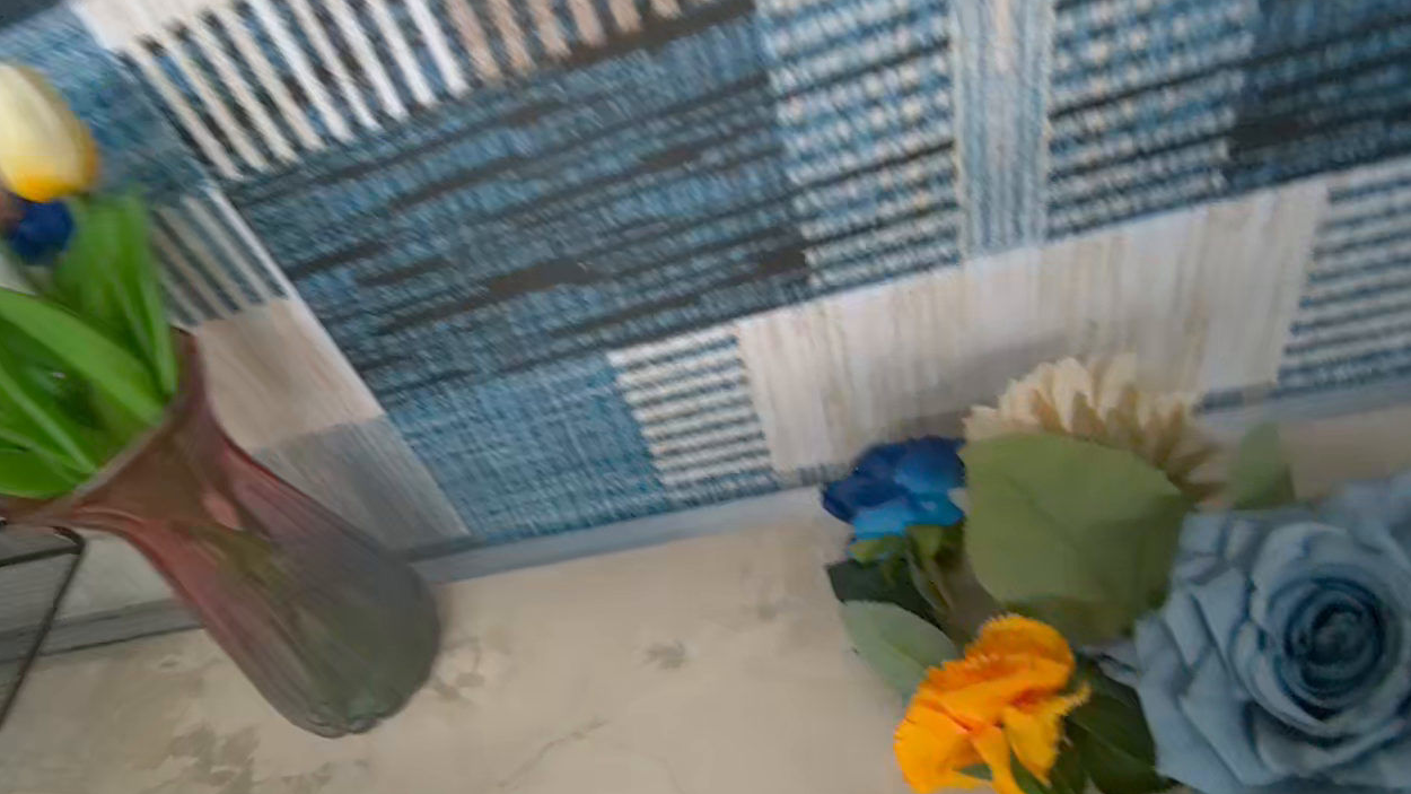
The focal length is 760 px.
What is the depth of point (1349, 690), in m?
0.188
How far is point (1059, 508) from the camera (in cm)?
27.5
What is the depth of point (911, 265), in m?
0.362
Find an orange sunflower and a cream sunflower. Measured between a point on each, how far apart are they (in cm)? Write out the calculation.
Orange sunflower: at (984, 704), depth ≈ 26.0 cm
Cream sunflower: at (1095, 416), depth ≈ 28.4 cm
Difference across the image ≈ 10.7 cm
Depth difference = 28.4 − 26.0 = 2.4 cm
Total distance = √(difference across the image² + depth difference²) = √(10.7² + 2.4²) = 11.0 cm
